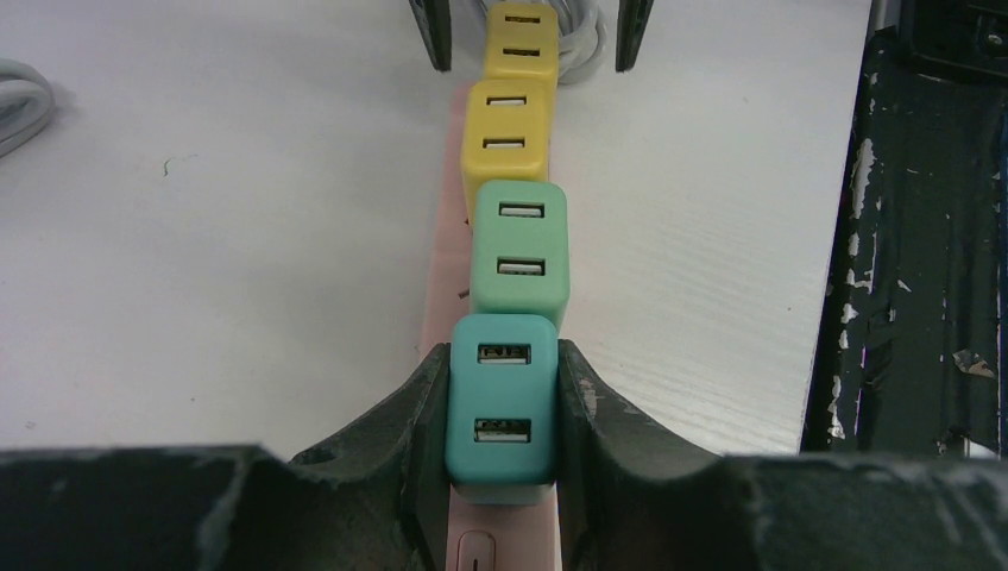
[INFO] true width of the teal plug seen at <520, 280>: 1.0 inches
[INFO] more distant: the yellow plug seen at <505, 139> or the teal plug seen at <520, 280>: the yellow plug
